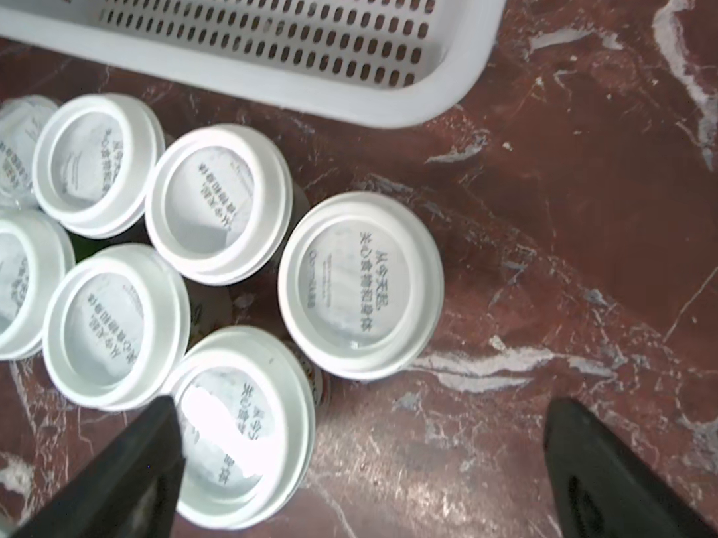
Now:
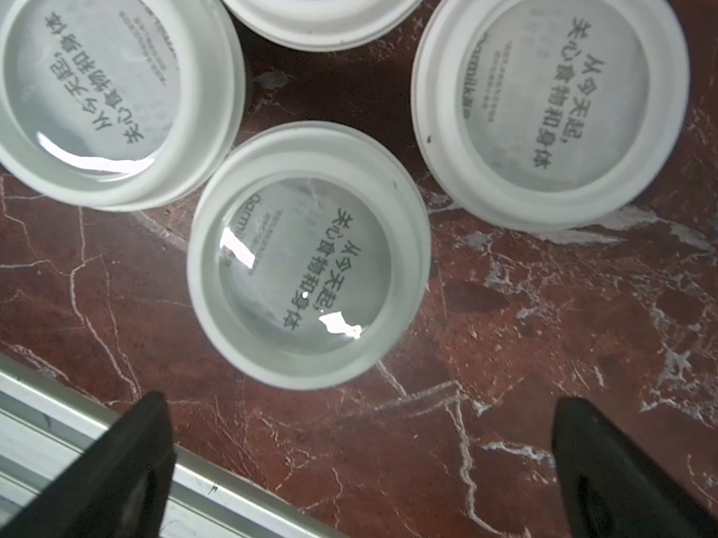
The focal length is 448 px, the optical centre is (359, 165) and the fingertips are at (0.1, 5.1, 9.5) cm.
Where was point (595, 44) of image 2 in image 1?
[378, 244]
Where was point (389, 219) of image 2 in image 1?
[265, 385]
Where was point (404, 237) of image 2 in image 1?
[271, 397]
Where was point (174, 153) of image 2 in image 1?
[143, 365]
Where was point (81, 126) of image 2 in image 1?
[103, 357]
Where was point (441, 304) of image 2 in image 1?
[394, 467]
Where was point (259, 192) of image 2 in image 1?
[193, 381]
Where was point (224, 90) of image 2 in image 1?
[173, 320]
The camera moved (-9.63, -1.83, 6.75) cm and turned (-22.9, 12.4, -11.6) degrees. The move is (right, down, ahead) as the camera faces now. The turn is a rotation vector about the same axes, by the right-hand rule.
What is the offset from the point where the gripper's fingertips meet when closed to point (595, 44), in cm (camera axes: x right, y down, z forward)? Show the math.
Match in image 1: (378, 244)
Lens distortion: small
Without the rotation = (378, 244) rotated by (22.9, -12.4, 11.6) degrees = (281, 55)
Parallax in x = 281 - 595 = -314 px
Pixels from centre = 281 - 359 = -78 px
Depth = (focal length × move right - pixels from centre × move ahead) / parallax = (448 × (-9.63) - (-78) × 6.75) / (-314) = (-4314.24 - (-526.5)) / (-314) = -3787.74 / (-314) = 12.1 cm
Right of the camera ≈ 6.4 cm
Down from the camera ≈ -3.0 cm
Offset = (right, down, depth) - fingertips = (6.4, -3.0, 12.1) - (0.1, 5.1, 9.5) = (6.3, -8.1, 2.6) cm
Would closing now pinch that exact spot? no
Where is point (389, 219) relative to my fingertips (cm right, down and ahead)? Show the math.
Match in image 1: (265, 385)
Lens distortion: small
Without the rotation = (265, 385) rotated by (22.9, -12.4, 11.6) degrees = (147, 168)
Parallax in x = 147 - 389 = -242 px
Pixels from centre = 147 - 359 = -212 px
Depth = (focal length × move right - pixels from centre × move ahead) / parallax = (448 × (-9.63) - (-212) × 6.75) / (-242) = (-4314.24 - (-1431)) / (-242) = -2883.24 / (-242) = 11.9 cm
Right of the camera = (x - centre x) × depth / focal length = (389 - 359) × 11.9 / 448 = 0.8 cm
Down from the camera = (y - centre y) × depth / focal length = (219 - 165) × 11.9 / 448 = 1.4 cm
Offset = (right, down, depth) - fingertips = (0.8, 1.4, 11.9) - (0.1, 5.1, 9.5) = (0.7, -3.7, 2.4) cm
Would closing now pinch that exact spot? no
